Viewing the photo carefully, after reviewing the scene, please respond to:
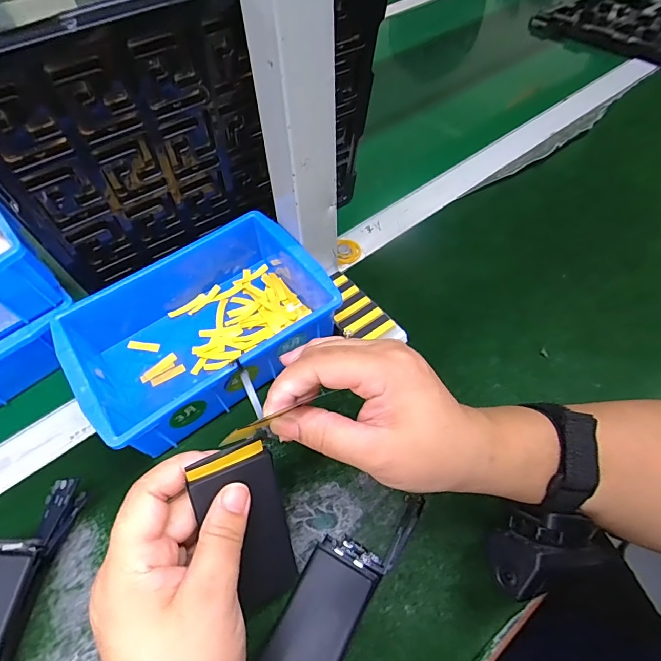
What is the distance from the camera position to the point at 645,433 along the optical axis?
0.23m

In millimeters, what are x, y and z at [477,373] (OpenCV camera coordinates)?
(126, 37, 348)

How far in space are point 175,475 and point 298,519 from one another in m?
0.13

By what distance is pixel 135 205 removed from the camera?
316mm

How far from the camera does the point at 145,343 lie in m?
0.37

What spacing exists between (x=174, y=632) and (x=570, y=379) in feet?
1.07

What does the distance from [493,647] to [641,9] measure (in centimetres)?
98.3

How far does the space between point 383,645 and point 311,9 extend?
0.37 metres

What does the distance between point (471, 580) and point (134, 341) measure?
329 mm

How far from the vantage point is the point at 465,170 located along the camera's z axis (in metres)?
0.50

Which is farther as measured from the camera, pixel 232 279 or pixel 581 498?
pixel 232 279

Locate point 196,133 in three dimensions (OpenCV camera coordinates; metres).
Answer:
(-0.098, -0.144, 0.297)

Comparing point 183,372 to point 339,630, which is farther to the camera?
point 183,372

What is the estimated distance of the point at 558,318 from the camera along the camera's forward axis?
37.5 centimetres

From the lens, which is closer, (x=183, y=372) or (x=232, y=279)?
(x=183, y=372)

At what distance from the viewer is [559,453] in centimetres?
21.6

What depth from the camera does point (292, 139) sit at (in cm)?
27.1

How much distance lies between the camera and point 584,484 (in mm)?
214

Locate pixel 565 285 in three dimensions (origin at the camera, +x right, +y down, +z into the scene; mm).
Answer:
(229, -44, 394)

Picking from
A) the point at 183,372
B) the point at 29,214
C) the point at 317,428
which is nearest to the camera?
the point at 317,428

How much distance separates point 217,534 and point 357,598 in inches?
4.86

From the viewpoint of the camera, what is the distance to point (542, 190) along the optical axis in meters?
0.46

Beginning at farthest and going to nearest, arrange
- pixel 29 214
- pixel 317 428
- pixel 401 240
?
pixel 401 240, pixel 29 214, pixel 317 428
